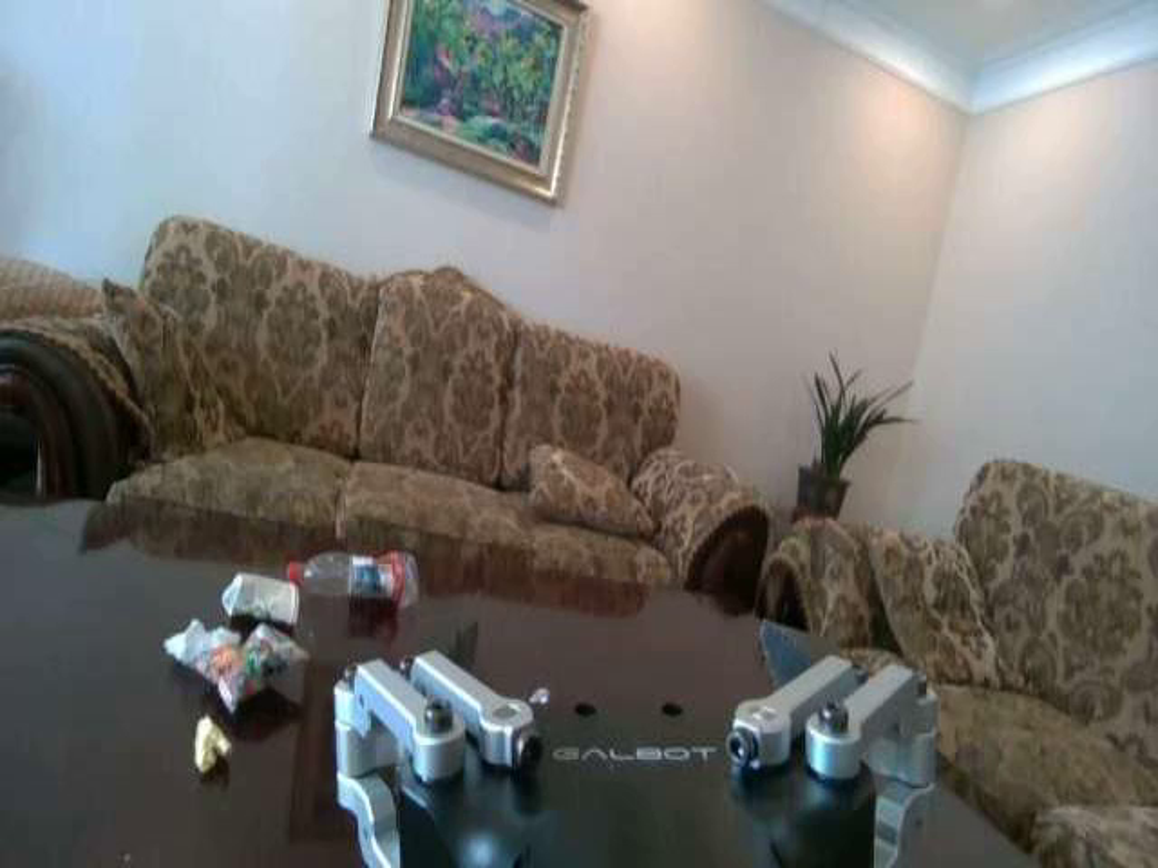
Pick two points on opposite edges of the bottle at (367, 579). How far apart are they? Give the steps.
True size ~ 21.9 cm
Edges: (288, 579), (417, 579)
Size in pixels = 417 - 288 = 129 px
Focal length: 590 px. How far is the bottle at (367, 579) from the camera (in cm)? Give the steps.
Distance from the camera = focal length * true size / size in pixels = 590 * 21.9 / 129 = 100.2 cm
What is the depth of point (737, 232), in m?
3.050
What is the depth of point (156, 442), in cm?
165.1
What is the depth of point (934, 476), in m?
3.290
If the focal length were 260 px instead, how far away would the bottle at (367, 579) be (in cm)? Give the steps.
Distance from the camera = focal length * true size / size in pixels = 260 * 21.9 / 129 = 44.1 cm
